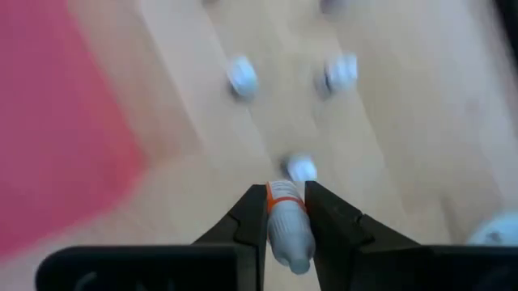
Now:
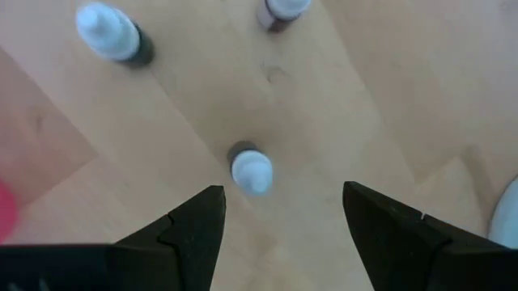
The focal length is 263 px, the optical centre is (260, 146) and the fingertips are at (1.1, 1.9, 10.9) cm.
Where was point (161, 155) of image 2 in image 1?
[238, 157]
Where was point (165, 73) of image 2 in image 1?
[255, 106]
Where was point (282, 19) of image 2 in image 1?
[332, 91]
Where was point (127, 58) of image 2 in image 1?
[245, 95]
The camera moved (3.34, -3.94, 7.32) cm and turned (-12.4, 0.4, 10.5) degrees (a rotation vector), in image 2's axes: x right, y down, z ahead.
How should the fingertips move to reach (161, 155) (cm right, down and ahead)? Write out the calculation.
Same point in image 1: (238, 157)
Lens distortion: small
Corrected for the turn = (238, 157) rotated by (12.4, -0.4, -10.5) degrees = (233, 104)
Parallax in x = 233 - 161 = 72 px
Pixels from centre = 233 - 260 = -27 px
Depth = (focal length * move right - pixels from centre * move ahead) / parallax = (263 * 3.34 - (-27) * 7.32) / 72 = (878.42 - (-197.64)) / 72 = 1076.06 / 72 = 14.9 cm
Right of the camera = (x - centre x) * depth / focal length = (161 - 260) * 14.9 / 263 = -5.6 cm
Down from the camera = (y - centre y) * depth / focal length = (155 - 146) * 14.9 / 263 = 0.5 cm
From the fingertips = (right, down, depth) - fingertips = (-5.6, 0.5, 14.9) - (1.1, 1.9, 10.9) = (-6.7, -1.4, 4.0) cm
Between the fingers? no
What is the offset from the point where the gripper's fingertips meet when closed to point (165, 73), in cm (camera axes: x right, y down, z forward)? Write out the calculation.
Same point in image 1: (255, 106)
Lens distortion: small
Corrected for the turn = (255, 106) rotated by (12.4, -0.4, -10.5) degrees = (240, 47)
Parallax in x = 240 - 165 = 75 px
Pixels from centre = 240 - 260 = -20 px
Depth = (focal length * move right - pixels from centre * move ahead) / parallax = (263 * 3.34 - (-20) * 7.32) / 75 = (878.42 - (-146.4)) / 75 = 1024.82 / 75 = 13.7 cm
Right of the camera = (x - centre x) * depth / focal length = (165 - 260) * 13.7 / 263 = -4.9 cm
Down from the camera = (y - centre y) * depth / focal length = (73 - 146) * 13.7 / 263 = -3.8 cm
From the fingertips = (right, down, depth) - fingertips = (-4.9, -3.8, 13.7) - (1.1, 1.9, 10.9) = (-6.0, -5.7, 2.8) cm
Between the fingers? no
